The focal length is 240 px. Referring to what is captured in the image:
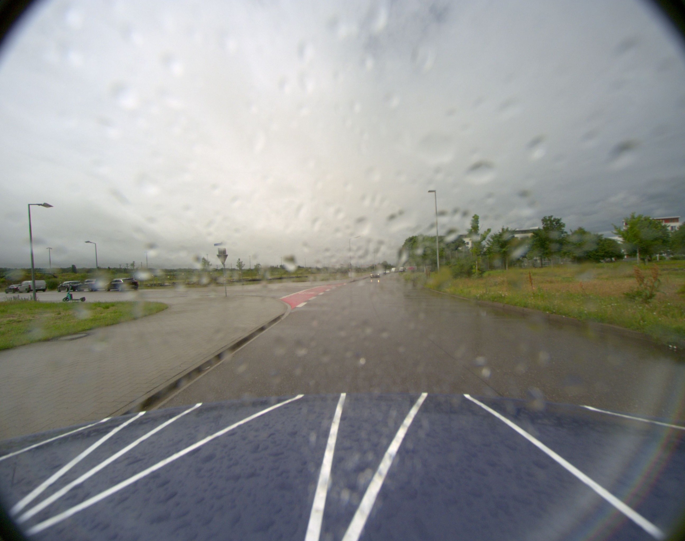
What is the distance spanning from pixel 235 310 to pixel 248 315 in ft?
5.78

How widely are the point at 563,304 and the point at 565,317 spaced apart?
179 centimetres

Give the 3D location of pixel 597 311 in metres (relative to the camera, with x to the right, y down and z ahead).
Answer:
(6.71, 1.02, 6.37)

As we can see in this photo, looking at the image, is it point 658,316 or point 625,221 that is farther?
point 625,221

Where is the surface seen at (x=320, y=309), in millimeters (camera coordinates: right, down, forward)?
(-1065, 1657, 11020)

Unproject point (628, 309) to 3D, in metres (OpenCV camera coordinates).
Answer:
(7.94, 1.03, 6.72)

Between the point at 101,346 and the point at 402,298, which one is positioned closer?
the point at 101,346

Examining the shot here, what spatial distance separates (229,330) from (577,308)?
10.6m

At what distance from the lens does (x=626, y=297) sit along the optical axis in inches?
309

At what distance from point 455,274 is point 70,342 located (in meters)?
22.6

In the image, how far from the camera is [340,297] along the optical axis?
50.0 feet

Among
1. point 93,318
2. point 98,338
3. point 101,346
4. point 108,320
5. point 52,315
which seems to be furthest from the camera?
point 52,315

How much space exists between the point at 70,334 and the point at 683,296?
17.5m

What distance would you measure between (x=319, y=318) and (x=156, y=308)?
327 inches

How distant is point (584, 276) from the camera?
21433 mm

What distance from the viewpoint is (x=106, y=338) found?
616cm

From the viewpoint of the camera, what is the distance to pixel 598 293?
363 inches

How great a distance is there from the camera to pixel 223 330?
22.4 feet

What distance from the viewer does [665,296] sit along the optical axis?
798 centimetres

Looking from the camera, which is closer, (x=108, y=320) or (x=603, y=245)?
(x=108, y=320)

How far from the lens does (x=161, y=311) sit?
33.9ft

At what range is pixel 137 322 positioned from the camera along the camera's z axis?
327 inches

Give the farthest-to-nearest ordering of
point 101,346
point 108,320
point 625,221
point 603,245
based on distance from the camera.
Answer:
point 603,245 > point 625,221 > point 108,320 > point 101,346
